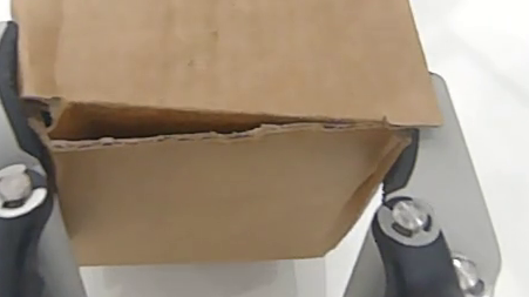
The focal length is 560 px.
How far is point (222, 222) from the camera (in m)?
0.135
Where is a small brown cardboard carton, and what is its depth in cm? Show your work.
Pixel: (226, 82)
Endpoints: (20, 49), (418, 37)
Span in the image = √((418 - 20)² + (49 - 37)²) = 398 px
Physical span ≈ 7.7 cm
Distance = focal length · physical span / span in the image = 560 · 7.7 / 398 = 10.8 cm
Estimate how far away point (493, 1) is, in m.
0.272
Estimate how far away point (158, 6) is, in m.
0.110
